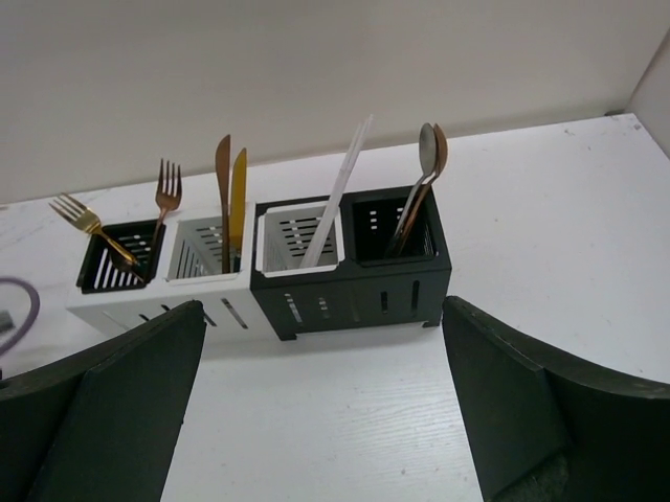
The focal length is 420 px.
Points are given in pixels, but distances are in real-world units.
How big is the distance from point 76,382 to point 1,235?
2.453 ft

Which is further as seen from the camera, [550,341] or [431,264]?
[550,341]

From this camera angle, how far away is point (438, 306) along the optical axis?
43.4cm

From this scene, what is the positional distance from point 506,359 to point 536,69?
2.018ft

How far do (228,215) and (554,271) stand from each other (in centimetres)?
38.9

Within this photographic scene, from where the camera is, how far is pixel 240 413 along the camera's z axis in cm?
45.1

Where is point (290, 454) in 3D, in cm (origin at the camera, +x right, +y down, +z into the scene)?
(-4.8, 20.6, 42.2)

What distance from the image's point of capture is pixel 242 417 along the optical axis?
44.7cm

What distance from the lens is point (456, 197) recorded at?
581mm

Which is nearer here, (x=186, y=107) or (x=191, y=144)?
(x=186, y=107)

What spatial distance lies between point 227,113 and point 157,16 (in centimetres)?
14.7

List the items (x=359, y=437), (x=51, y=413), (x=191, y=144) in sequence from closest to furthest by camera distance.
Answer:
1. (x=51, y=413)
2. (x=359, y=437)
3. (x=191, y=144)

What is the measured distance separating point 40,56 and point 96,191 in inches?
9.06

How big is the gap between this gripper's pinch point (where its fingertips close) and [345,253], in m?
0.244

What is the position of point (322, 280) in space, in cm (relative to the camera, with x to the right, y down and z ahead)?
(-1.3, 2.5, 38.1)

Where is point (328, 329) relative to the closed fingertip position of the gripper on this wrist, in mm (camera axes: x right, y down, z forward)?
(-5, 67, 323)

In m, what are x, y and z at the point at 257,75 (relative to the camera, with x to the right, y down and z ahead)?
(-0.106, -0.236, 0.545)

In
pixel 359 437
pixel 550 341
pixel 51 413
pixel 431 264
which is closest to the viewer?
pixel 51 413

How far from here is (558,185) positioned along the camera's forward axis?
22.52 inches

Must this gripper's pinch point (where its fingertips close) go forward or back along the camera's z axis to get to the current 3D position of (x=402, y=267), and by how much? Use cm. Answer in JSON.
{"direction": "forward", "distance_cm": 23.0}

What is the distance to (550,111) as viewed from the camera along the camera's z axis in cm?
64.3

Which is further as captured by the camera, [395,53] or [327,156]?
[327,156]

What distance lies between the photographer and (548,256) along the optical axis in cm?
51.2

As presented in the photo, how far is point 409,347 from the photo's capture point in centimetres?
46.9

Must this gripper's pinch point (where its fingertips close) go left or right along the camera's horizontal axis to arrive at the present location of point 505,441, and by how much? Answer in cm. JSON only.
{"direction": "right", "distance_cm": 4.4}

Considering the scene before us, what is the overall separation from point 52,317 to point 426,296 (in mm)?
493

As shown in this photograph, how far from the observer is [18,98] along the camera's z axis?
53.7 centimetres
